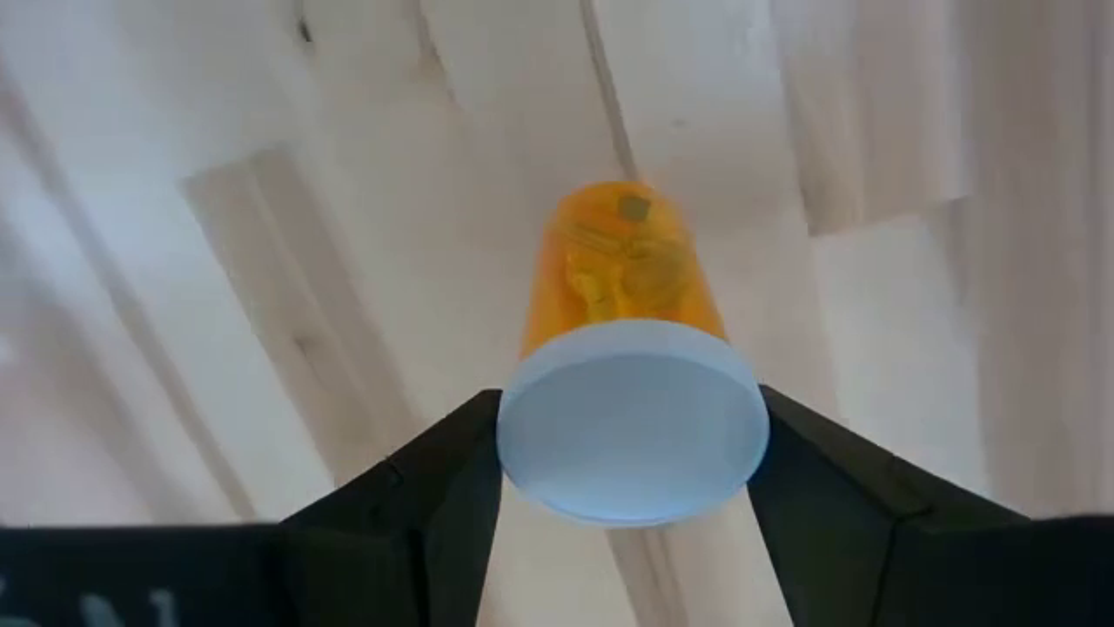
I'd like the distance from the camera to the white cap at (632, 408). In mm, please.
90 millimetres
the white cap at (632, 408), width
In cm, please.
4.3 centimetres
